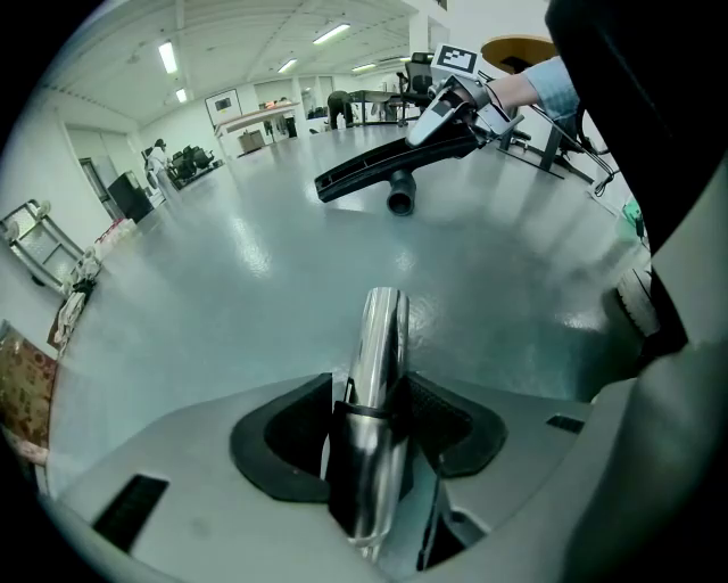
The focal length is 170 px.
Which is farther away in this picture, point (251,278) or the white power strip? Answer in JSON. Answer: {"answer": null}
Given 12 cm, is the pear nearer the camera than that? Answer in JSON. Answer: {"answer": null}
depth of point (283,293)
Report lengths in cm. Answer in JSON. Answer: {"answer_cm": 15.7}
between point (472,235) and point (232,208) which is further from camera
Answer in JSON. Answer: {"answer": "point (232,208)"}
